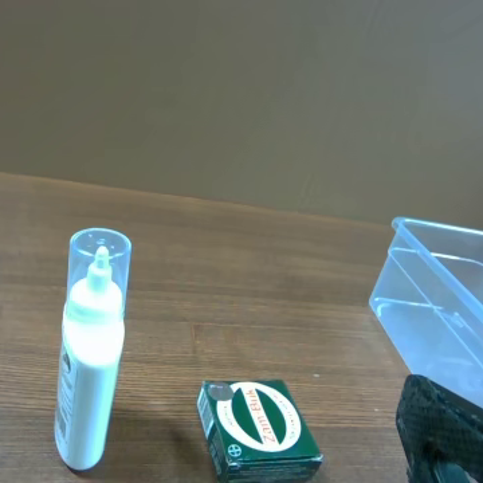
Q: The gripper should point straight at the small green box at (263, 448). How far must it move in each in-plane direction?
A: right by 44 mm / down by 153 mm
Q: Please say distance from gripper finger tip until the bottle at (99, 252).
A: around 113 mm
